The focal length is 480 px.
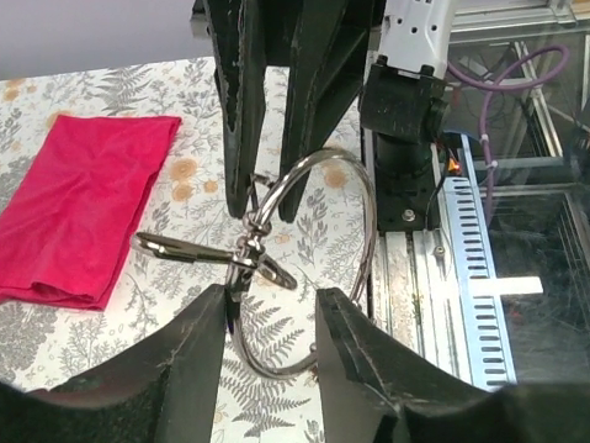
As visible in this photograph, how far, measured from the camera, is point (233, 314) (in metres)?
0.147

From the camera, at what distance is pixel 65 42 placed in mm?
832

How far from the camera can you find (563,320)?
47.1cm

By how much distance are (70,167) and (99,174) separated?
55 mm

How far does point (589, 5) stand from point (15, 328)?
35.73 inches

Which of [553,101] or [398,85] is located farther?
[553,101]

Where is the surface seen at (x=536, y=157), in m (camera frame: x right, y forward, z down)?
(0.292, 0.588, -0.077)

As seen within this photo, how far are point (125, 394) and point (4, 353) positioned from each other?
57.9 cm

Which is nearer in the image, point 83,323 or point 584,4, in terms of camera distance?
point 83,323

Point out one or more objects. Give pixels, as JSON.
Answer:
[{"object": "silver snap clip", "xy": [205, 252]}]

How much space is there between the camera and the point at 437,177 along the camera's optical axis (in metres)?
0.591

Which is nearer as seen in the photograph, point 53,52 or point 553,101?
point 553,101

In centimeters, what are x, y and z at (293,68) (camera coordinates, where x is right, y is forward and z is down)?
(0.0, 14.9, -4.7)

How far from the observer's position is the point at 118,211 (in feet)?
1.973

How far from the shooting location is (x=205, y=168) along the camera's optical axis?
2.139 feet

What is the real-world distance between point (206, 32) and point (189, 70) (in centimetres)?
61.2

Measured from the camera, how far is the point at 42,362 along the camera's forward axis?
1.709 feet

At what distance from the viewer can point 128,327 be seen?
0.531 meters
